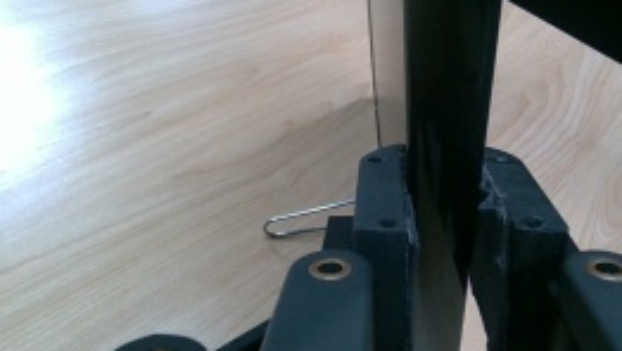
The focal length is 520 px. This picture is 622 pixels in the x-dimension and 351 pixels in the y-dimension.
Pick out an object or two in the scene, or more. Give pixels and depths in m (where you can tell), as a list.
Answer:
- small wire clip [302,221]
- board [440,77]: 0.072 m

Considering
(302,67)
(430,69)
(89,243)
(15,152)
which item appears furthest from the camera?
(302,67)

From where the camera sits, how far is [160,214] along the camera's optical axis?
301 millimetres

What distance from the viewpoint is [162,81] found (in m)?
0.386

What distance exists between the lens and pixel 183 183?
12.60 inches

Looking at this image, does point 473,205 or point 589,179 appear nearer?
point 473,205

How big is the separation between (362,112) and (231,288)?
187 mm

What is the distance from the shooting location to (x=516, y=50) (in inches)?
21.33

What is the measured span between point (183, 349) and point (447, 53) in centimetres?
5.1

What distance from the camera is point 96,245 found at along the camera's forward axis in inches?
11.03

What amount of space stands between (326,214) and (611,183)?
25.4cm

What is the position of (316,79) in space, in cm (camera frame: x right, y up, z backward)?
(0.7, 7.9, -42.7)

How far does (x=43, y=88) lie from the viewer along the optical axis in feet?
1.175

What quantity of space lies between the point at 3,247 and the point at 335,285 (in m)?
0.250

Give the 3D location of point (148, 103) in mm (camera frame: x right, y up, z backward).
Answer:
(-107, 49, -367)

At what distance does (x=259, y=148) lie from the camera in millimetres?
355

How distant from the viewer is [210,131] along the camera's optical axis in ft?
1.173

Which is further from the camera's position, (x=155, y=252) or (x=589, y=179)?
(x=589, y=179)
